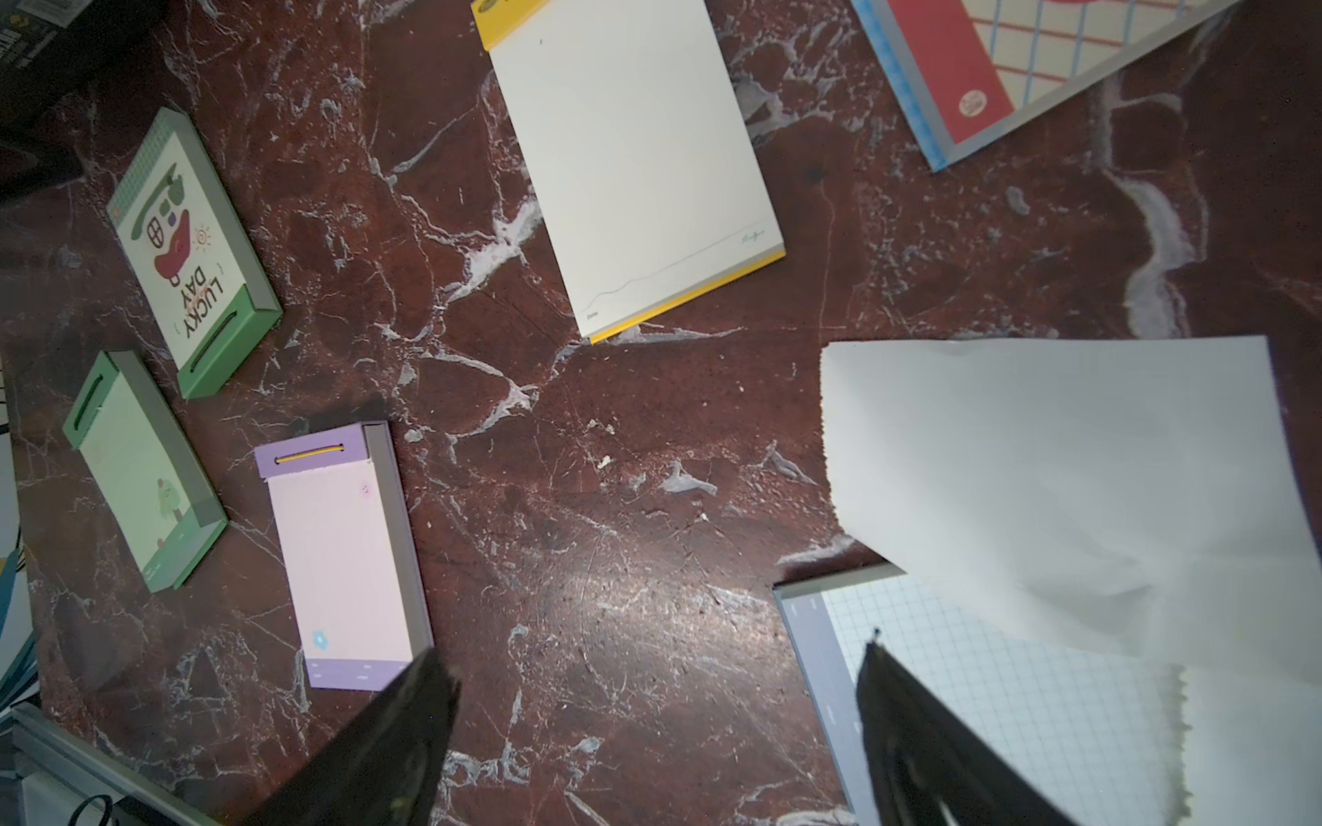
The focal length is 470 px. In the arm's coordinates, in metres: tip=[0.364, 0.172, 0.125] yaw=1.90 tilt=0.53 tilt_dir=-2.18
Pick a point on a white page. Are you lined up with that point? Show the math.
White page: pixel (1071, 480)
Going straight down, the gripper lands at: (737, 521)
Gap right in the image ≈ 0.109 m
Gap up in the image ≈ 0.027 m
Image right, in the arm's axes = (cos(yaw), sin(yaw)) = (cos(1.90), sin(1.90)) = (-0.323, 0.946)
Image up, in the arm's axes = (-sin(yaw), cos(yaw)) = (-0.946, -0.323)
Move = gap right × image right + gap up × image up = 0.109 × (-0.323, 0.946) + 0.027 × (-0.946, -0.323) = (-0.061, 0.094) m
Target = tip + move = (0.364, 0.172) + (-0.061, 0.094) = (0.303, 0.266) m
Length of the move = √((-0.061)² + 0.094²) = 0.112 m
Lined up (within 0.02 m)? 0.112 ≥ 0.02, so no
